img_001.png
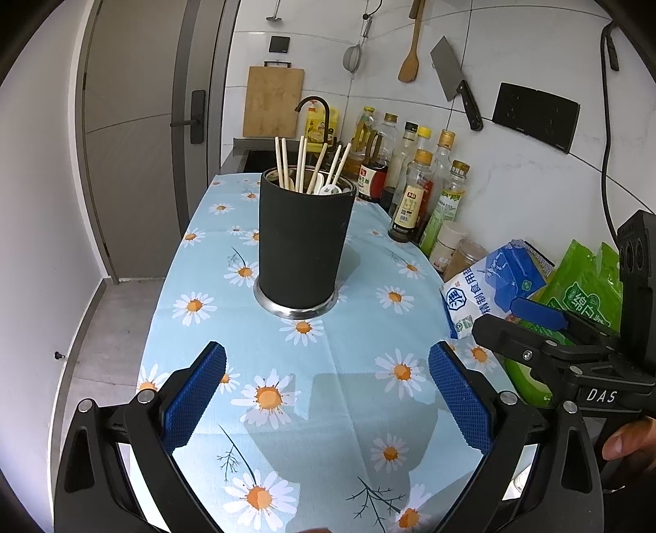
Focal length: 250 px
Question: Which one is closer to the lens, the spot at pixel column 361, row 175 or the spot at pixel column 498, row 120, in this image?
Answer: the spot at pixel column 498, row 120

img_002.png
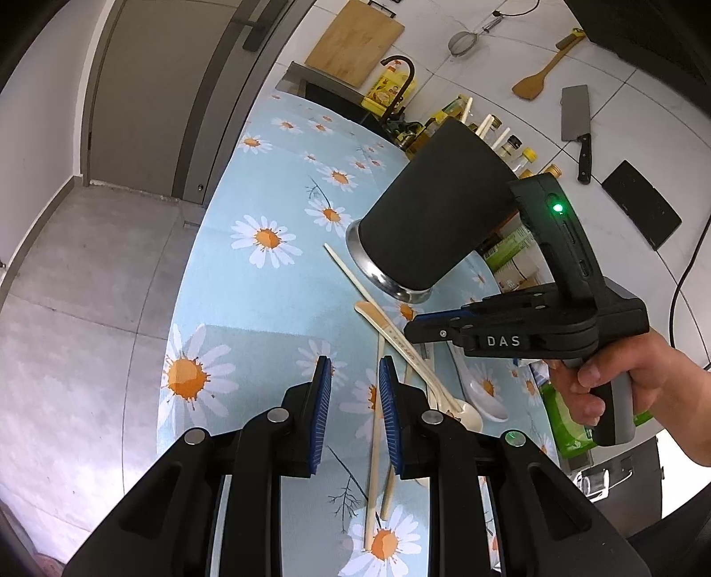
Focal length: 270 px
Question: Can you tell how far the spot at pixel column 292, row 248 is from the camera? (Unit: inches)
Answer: ~9.1 in

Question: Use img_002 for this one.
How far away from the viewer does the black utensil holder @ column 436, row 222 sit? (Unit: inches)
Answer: ~8.7 in

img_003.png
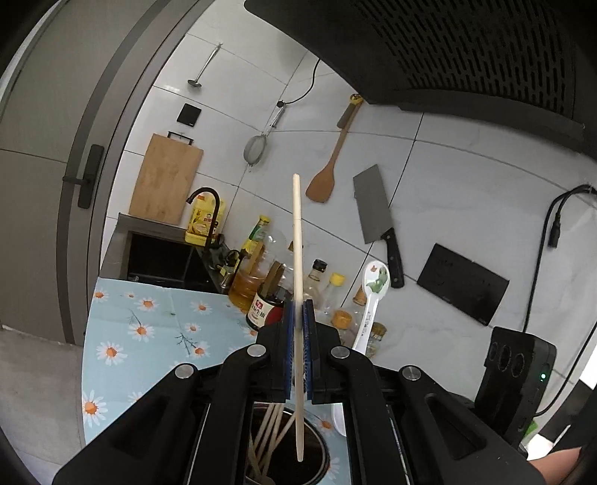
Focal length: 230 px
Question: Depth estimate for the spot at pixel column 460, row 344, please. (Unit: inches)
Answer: ~12.6 in

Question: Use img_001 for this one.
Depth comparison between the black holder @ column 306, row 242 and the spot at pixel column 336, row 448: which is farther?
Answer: the black holder @ column 306, row 242

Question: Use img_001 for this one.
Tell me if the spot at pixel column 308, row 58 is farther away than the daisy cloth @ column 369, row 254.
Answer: yes

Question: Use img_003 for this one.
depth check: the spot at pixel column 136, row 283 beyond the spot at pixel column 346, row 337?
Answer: yes

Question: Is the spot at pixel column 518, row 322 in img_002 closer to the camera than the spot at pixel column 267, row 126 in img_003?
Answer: yes

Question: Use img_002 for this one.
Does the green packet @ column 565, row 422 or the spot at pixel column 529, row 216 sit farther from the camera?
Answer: the green packet @ column 565, row 422

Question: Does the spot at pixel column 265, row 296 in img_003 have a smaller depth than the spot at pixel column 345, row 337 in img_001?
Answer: no

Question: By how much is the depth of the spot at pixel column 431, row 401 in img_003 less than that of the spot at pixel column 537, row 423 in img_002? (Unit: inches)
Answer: 9.7 in

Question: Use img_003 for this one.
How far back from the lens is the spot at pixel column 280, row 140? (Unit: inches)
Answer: ~34.9 in

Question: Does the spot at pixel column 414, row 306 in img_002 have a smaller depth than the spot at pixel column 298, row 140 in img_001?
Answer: yes

